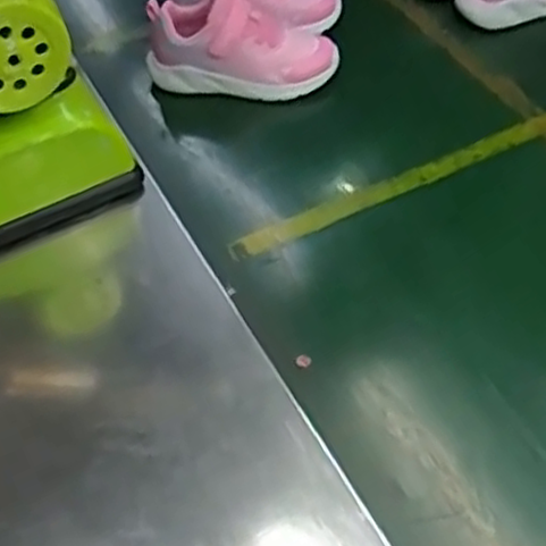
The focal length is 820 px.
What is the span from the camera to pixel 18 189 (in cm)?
68.2

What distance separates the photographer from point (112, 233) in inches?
30.52

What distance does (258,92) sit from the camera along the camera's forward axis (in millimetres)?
855

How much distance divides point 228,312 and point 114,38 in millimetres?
440

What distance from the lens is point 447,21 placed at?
958 mm

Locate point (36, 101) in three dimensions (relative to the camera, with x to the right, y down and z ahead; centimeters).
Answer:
(-19.3, -14.0, 66.0)

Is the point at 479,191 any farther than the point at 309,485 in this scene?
Yes

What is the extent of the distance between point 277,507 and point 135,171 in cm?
33.2

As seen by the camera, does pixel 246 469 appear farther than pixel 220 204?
No

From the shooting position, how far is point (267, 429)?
1.979 feet

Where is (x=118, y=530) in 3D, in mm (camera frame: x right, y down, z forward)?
(-109, 181, 562)

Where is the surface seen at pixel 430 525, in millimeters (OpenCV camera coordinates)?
(111, 180, 591)

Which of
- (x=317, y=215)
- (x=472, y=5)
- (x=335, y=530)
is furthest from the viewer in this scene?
(x=472, y=5)

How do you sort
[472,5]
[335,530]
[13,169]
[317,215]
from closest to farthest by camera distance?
[335,530] < [13,169] < [317,215] < [472,5]

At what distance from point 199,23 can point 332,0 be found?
0.516 ft

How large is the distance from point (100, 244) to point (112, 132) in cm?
12.5

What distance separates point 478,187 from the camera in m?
0.78

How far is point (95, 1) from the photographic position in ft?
3.24

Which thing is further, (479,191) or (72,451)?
(479,191)

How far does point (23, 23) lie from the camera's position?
1.956 feet

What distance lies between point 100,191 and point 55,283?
0.370 ft

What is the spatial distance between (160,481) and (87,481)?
2.11 inches

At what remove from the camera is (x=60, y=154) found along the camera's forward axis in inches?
26.97
